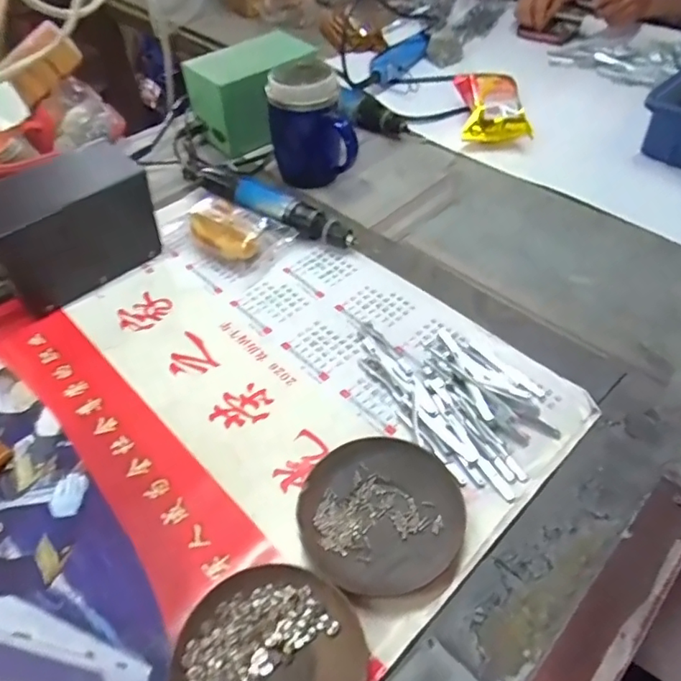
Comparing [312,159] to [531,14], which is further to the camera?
[531,14]

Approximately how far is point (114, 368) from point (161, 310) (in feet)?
0.26

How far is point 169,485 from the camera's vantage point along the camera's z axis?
16.54 inches

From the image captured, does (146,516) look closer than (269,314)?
Yes

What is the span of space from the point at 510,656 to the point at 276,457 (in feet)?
0.70

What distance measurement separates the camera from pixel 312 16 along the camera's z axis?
1157 millimetres

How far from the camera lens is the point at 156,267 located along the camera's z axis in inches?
23.36

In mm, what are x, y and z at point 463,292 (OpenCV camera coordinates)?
(128, -50, 554)

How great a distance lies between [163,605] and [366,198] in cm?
50.6

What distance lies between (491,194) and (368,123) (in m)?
0.24

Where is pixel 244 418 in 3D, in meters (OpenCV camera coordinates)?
(-0.082, 0.067, 0.458)

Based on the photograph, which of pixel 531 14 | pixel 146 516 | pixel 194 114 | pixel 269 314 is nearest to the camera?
pixel 146 516

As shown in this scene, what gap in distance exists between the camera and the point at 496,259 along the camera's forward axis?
0.59m

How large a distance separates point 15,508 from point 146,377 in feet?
0.47

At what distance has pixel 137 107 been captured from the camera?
59.62 inches

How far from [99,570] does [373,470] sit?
208mm

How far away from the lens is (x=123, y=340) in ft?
1.71

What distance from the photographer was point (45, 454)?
44.1 centimetres

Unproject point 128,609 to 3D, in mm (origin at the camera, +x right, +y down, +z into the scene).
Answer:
(-142, 180, 357)

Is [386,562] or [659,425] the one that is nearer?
[386,562]

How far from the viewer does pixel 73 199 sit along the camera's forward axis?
1.730 ft

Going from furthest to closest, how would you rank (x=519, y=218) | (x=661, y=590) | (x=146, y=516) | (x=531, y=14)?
(x=531, y=14)
(x=519, y=218)
(x=146, y=516)
(x=661, y=590)

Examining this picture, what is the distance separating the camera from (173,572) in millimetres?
373
